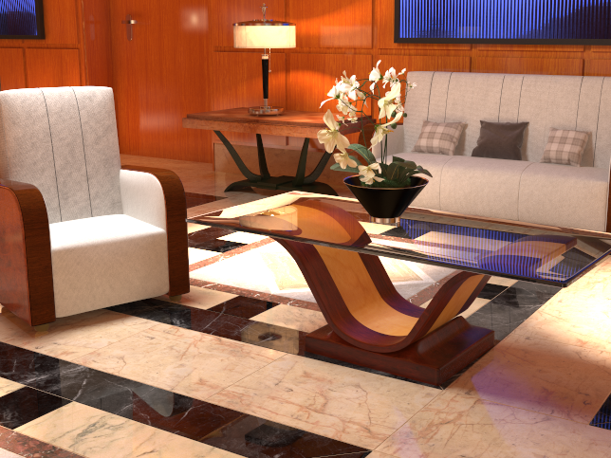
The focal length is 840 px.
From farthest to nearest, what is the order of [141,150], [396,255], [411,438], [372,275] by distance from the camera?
[141,150] → [372,275] → [396,255] → [411,438]

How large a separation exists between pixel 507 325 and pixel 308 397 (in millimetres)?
1081

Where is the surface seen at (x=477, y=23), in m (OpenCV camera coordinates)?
(1.19, -1.43, 5.75)

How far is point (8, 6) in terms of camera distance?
27.5 ft

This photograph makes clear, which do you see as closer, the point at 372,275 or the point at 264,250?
the point at 372,275

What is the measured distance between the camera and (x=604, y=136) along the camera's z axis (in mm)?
5150

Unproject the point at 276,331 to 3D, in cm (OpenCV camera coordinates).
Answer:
(-12, 42, 351)

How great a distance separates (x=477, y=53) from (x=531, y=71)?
16.7 inches

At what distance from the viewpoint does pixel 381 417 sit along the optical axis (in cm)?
273

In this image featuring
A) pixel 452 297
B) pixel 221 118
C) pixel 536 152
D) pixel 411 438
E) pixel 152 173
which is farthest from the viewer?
pixel 221 118

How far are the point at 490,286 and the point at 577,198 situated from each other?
118cm

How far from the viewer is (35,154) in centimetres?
379

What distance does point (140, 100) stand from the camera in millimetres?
8237

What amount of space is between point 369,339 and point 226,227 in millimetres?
695

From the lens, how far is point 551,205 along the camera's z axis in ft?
16.4

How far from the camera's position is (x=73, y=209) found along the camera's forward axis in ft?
12.8

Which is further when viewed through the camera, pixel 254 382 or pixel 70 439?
pixel 254 382

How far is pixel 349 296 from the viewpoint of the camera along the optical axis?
332cm

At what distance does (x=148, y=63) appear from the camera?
26.5 ft

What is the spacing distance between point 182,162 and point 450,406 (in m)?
5.54

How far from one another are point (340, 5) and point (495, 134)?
5.67ft

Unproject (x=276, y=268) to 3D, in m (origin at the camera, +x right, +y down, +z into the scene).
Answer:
(-0.15, 0.21, 4.42)
